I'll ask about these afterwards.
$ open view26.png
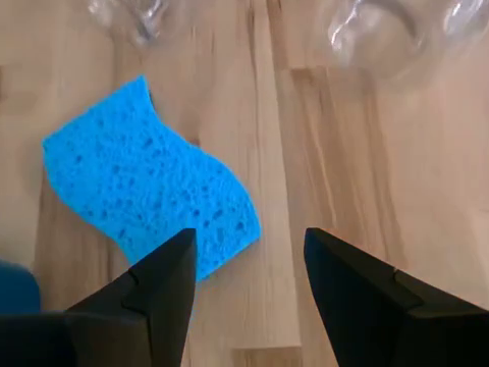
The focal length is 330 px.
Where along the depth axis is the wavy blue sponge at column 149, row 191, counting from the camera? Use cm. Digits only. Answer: 15.9
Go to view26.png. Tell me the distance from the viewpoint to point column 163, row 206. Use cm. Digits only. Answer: 15.8
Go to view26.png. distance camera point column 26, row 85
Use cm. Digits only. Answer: 19.0
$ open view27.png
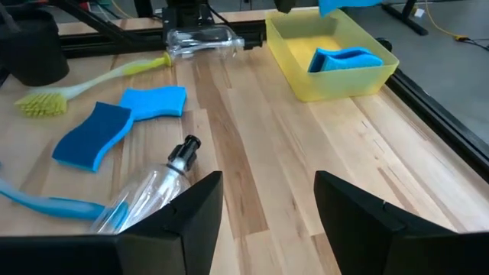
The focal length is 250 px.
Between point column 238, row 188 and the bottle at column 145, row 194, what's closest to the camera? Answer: bottle at column 145, row 194
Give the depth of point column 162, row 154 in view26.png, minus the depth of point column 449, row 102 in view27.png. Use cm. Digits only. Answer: -168.5
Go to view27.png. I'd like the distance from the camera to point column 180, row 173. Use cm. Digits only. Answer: 29.0
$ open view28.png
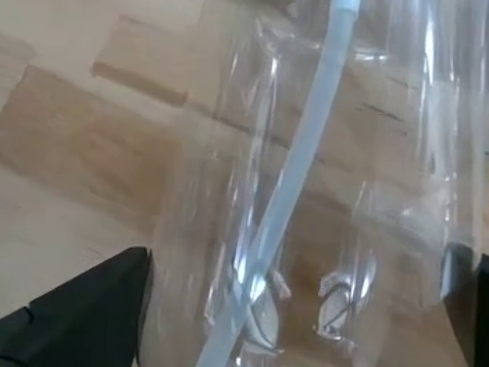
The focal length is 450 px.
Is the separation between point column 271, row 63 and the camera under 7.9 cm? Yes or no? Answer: No.
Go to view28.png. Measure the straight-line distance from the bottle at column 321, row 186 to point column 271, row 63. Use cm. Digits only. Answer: 4.6
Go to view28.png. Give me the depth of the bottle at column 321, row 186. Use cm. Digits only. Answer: 14.3
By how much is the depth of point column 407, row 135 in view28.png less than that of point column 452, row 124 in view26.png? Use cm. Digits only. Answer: 3.5
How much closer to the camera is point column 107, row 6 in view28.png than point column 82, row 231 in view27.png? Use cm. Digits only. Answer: 11.8
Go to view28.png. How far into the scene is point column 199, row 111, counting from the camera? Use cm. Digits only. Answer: 15.3
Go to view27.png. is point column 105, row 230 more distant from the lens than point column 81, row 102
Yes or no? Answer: No.
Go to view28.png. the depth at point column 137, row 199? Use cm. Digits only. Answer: 14.8
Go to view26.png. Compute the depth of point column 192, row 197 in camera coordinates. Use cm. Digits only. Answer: 15.8
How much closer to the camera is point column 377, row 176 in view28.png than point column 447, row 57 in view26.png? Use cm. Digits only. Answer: 4.8
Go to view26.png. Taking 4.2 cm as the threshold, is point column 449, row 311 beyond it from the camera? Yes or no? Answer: Yes.
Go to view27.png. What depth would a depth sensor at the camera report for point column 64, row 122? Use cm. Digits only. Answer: 39.9
